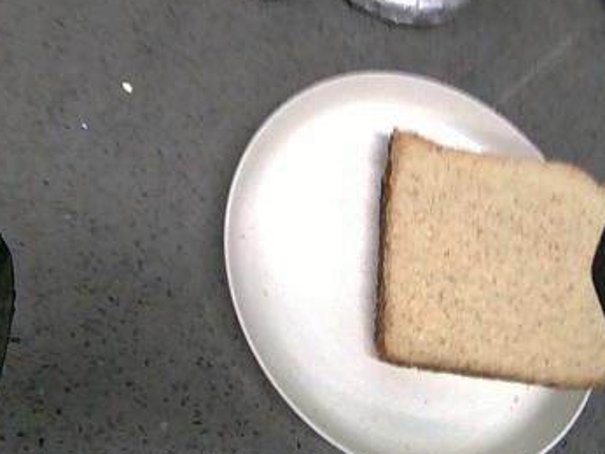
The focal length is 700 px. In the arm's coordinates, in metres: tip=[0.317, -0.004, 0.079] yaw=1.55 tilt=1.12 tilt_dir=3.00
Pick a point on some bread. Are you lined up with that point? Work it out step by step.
Bread: at (488, 238)
Spot straight below the gripper: (123, 449)
Offset right in the image ≈ 0.157 m
Offset up in the image ≈ 0.095 m
Image right, in the arm's axes = (cos(yaw), sin(yaw)) = (cos(1.55), sin(1.55)) = (0.021, 1.000)
Image up, in the arm's axes = (-sin(yaw), cos(yaw)) = (-1.000, 0.021)
Move = offset right × image right + offset up × image up = 0.157 × (0.021, 1.000) + 0.095 × (-1.000, 0.021) = (-0.092, 0.159) m
Goal = tip + move = (0.317, -0.004) + (-0.092, 0.159) = (0.225, 0.155) m
Distance to move = √((-0.092)² + 0.159²) = 0.184 m
Lined up (within 0.02 m)? 0.184 ≥ 0.02, so no
